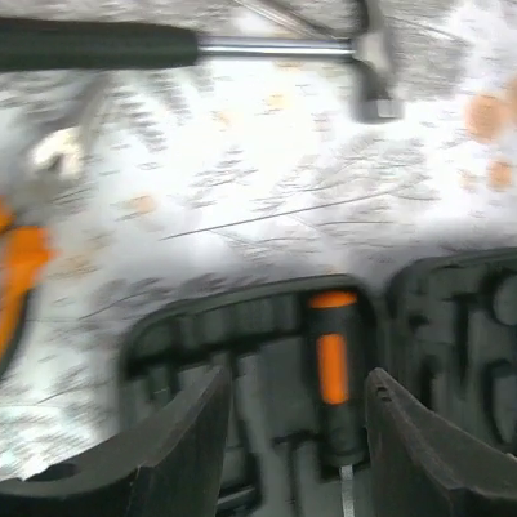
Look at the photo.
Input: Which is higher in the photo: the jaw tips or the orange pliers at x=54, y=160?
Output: In the photo, the orange pliers at x=54, y=160 appears higher than the jaw tips.
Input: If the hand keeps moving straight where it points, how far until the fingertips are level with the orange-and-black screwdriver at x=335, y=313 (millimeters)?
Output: About 85 mm along the axis.
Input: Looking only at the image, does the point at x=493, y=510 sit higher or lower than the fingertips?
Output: The point at x=493, y=510 is lower in the image.
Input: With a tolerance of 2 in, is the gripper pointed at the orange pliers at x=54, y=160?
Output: No
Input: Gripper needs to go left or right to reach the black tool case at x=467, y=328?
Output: Going by the photo, right.
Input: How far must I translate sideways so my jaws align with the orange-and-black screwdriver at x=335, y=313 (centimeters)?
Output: 1.8 cm right, more or less.
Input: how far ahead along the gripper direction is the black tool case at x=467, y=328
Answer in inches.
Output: Around 4.7 in forward.
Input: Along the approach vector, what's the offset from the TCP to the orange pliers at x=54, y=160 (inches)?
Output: 4.2 in ahead.
